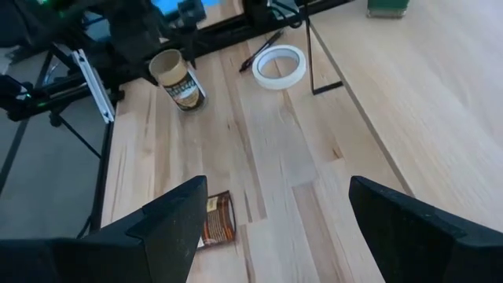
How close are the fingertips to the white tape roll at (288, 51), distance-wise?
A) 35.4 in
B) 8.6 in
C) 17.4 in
C
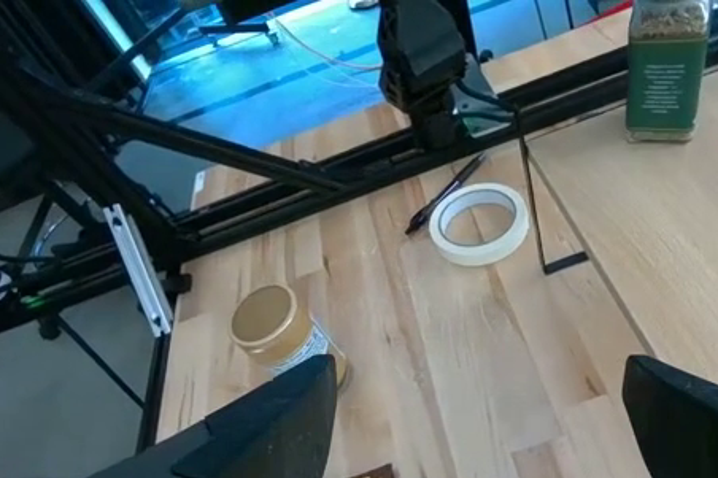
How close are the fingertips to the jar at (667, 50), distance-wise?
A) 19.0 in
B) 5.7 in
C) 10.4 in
C
